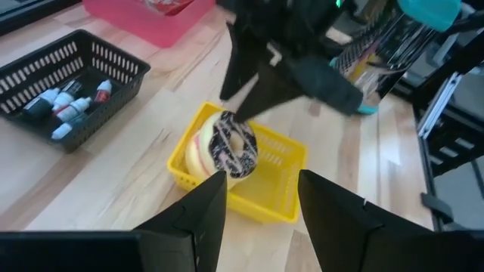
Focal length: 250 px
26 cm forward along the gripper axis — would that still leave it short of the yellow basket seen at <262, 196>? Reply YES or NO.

NO

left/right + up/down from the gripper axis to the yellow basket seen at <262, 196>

right: 1.5 cm; down: 13.3 cm

